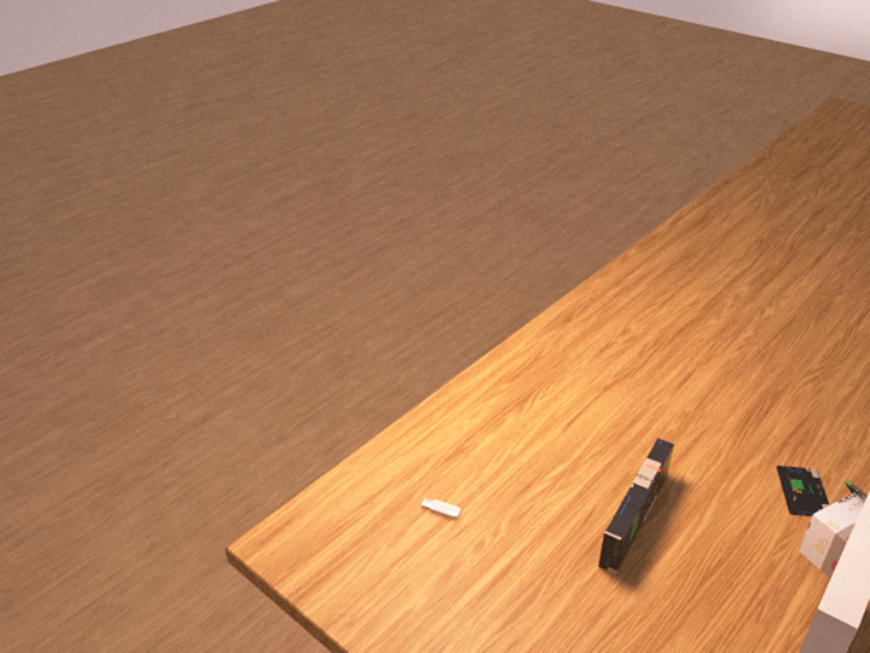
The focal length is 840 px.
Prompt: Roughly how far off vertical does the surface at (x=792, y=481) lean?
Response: 90°

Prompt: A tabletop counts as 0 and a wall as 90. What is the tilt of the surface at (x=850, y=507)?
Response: 0°

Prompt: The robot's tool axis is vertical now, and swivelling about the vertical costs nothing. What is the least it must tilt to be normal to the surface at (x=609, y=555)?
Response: 90°

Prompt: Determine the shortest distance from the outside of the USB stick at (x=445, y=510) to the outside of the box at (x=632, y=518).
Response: 0.182 metres

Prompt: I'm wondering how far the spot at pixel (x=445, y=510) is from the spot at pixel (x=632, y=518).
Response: 0.232 metres

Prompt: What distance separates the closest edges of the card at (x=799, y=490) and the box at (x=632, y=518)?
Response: 0.148 metres

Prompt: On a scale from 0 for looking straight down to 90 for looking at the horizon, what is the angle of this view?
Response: 54°

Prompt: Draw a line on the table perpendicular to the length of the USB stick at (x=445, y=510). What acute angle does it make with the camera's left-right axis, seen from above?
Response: 66°

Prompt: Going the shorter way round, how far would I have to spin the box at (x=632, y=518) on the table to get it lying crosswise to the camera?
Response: 59°

